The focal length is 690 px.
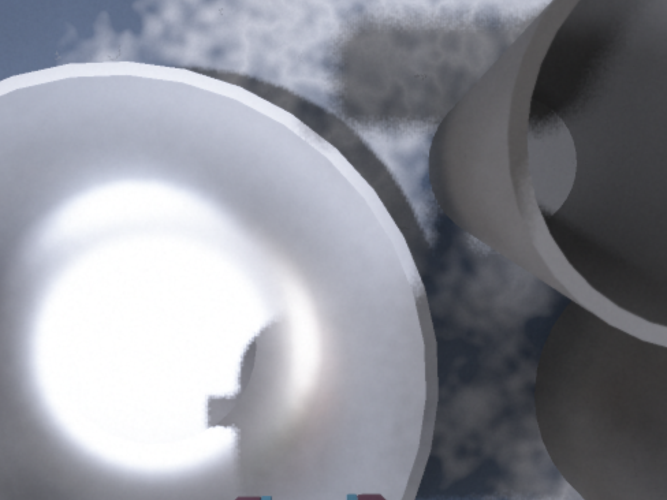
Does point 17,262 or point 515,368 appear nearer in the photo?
point 17,262

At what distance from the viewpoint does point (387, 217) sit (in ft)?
0.535

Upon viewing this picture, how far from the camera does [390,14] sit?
20.7 centimetres

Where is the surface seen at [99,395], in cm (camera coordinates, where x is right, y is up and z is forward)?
(-7.0, -4.4, 20.6)

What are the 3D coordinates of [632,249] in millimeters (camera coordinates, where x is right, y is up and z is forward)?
(69, 0, 163)

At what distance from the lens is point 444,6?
20.8 cm

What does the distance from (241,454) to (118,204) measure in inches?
3.27

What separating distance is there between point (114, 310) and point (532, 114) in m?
0.138

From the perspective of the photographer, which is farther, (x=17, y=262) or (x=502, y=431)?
(x=502, y=431)

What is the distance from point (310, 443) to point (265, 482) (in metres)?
0.018

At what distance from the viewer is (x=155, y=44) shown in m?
0.203

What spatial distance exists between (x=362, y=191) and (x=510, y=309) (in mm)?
80

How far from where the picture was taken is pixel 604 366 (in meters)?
0.181

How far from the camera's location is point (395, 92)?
20.9cm

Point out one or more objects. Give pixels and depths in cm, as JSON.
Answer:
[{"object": "bowl", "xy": [130, 320], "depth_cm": 20.5}, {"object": "cup", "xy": [621, 138], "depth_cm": 18.7}]

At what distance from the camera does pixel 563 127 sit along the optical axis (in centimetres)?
21.0

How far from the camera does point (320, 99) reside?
20.8 centimetres
